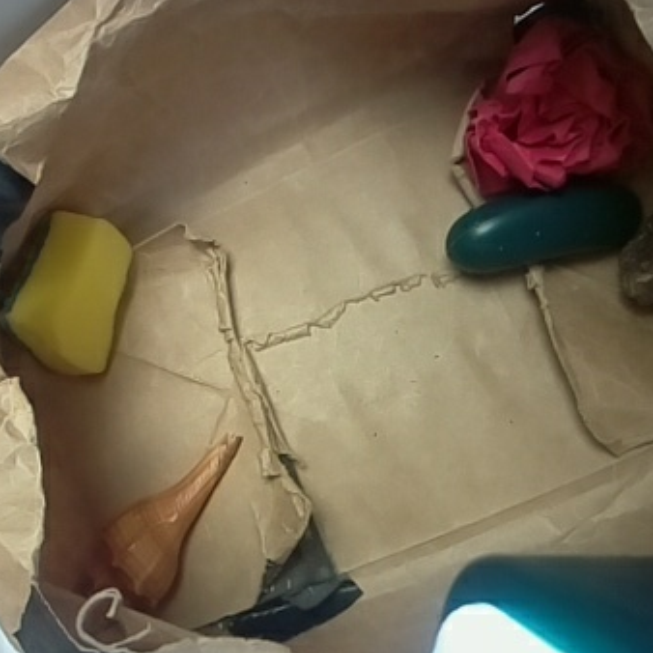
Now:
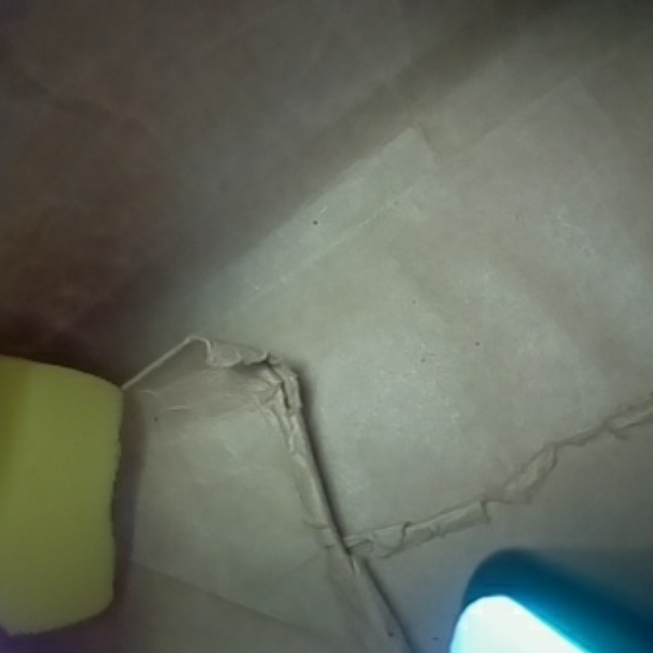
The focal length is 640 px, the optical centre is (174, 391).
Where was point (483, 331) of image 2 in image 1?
[320, 245]
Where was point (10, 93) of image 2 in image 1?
[120, 82]
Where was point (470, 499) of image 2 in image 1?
[302, 325]
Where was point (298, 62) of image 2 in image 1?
[251, 98]
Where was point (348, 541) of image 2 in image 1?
[241, 340]
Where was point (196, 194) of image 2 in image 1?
[187, 154]
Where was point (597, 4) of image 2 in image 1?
[399, 97]
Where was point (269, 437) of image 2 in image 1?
[206, 286]
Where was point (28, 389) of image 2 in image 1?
[93, 231]
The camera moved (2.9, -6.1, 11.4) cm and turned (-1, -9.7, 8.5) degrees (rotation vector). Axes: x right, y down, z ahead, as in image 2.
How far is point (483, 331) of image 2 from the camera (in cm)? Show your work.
Match in image 1: (320, 245)
Lens distortion: small
Without the rotation = (320, 245) rotated by (1, 9.7, -8.5) degrees = (414, 196)
Parallax in y = 196 − 331 = -135 px
Pixels from centre = 196 − 391 = -195 px
Depth = (focal length × move down − pixels from centre × move ahead) / parallax = (640 × (-6.1) − (-195) × 11.4) / (-135) = (-3904 − (-2223)) / (-135) = -1681 / (-135) = 12.5 cm
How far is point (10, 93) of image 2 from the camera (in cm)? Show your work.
Match in image 1: (120, 82)
Lens distortion: small
Without the rotation = (120, 82) rotated by (1, 9.7, -8.5) degrees = (182, 73)
Parallax in x = 182 − 10 = 172 px
Pixels from centre = 182 − 174 = 8 px
Depth = (focal length × move right − pixels from centre × move ahead) / parallax = (640 × 2.9 − 8 × 11.4) / 172 = (1856 − 91.2) / 172 = 1764.8 / 172 = 10.3 cm
